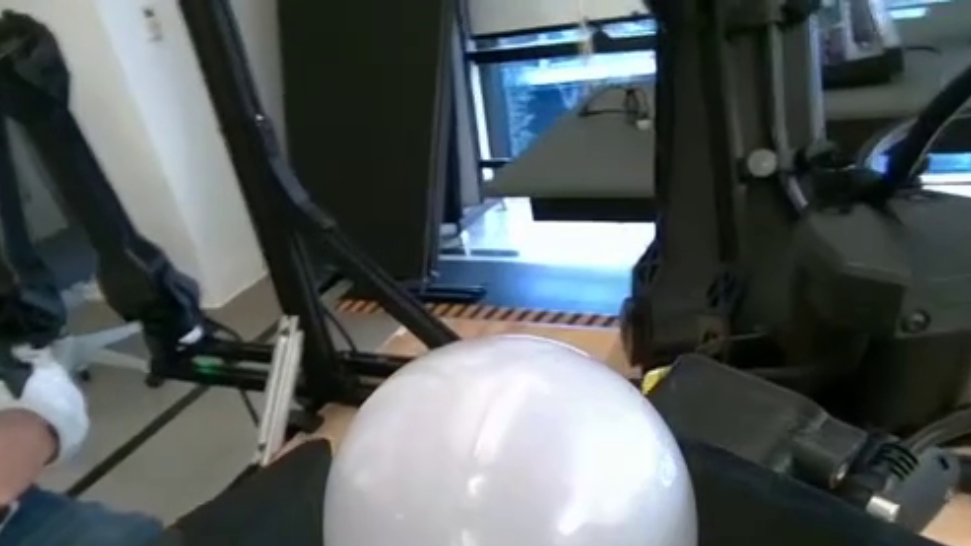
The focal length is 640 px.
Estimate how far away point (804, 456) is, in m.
0.155
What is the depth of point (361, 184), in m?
2.713
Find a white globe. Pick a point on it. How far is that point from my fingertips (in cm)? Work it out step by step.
Where the fingertips would meet: at (509, 464), depth ≈ 10.9 cm
White globe: at (511, 519), depth ≈ 8.2 cm
Ahead = object depth - fingertip depth = 8.2 - 10.9 = -2.7 cm
Right of the fingertips ≈ -0.2 cm
Down from the fingertips ≈ 0.2 cm
Straight-line distance = sqrt(ahead^2 + right^2 + down^2) = sqrt((-2.7)^2 + (-0.2)^2 + 0.2^2) = 2.7 cm
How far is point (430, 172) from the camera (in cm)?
258.0
